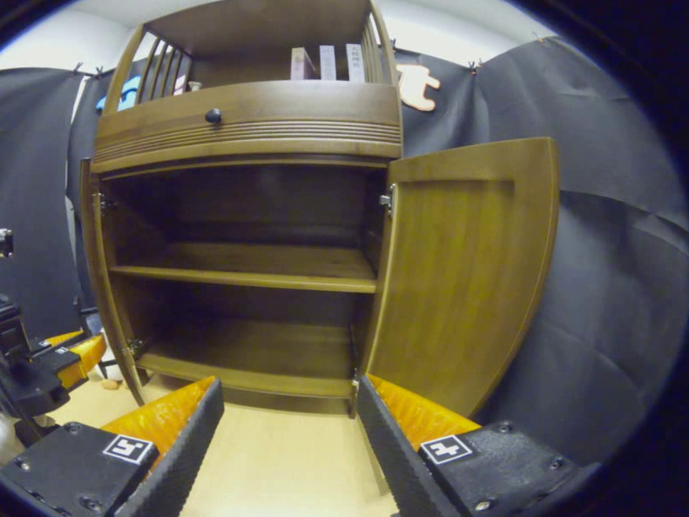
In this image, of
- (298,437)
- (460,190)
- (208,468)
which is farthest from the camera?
(298,437)

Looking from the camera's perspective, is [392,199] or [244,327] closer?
[392,199]

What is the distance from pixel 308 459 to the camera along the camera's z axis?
1.154 feet

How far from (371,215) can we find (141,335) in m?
0.574

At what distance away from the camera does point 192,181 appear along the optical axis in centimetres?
56.8

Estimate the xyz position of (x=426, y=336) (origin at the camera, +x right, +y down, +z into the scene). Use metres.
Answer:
(0.084, 0.085, 0.248)

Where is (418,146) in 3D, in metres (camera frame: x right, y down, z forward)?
(0.239, -0.380, 0.732)

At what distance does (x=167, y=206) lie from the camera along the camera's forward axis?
1.777 feet

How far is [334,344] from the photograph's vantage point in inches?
24.67

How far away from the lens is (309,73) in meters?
0.483

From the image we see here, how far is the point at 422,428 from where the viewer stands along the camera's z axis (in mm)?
87

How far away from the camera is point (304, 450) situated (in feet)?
1.222

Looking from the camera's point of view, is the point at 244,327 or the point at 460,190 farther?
the point at 244,327

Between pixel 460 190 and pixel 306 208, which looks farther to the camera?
pixel 306 208

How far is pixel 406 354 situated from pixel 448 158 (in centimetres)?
23.1

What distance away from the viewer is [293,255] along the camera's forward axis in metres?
0.523

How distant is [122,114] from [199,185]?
1.040 ft

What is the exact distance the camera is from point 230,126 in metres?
0.298

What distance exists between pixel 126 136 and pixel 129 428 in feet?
1.490

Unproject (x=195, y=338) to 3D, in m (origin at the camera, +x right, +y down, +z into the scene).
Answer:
(-0.363, 0.225, 0.564)

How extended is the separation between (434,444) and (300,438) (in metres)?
0.473

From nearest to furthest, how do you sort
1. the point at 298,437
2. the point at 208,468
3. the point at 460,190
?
1. the point at 460,190
2. the point at 208,468
3. the point at 298,437

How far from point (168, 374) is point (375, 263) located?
488 mm
